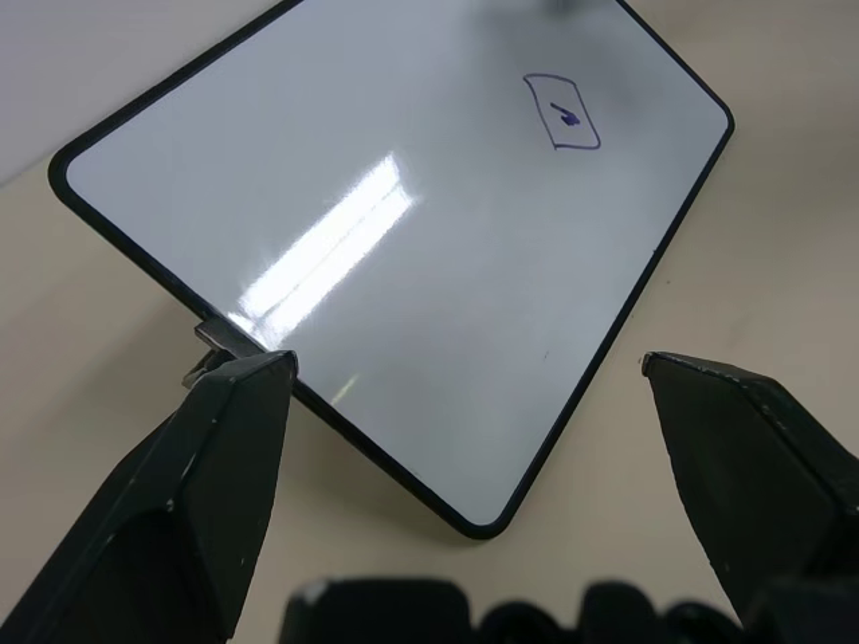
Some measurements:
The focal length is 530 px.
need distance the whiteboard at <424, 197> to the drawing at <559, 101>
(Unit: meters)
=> ~0.095 meters
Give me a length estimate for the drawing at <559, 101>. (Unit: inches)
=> ~1.6 inches
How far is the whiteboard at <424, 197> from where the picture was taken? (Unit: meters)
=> ~0.213 meters
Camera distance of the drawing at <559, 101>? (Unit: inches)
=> ~10.0 inches
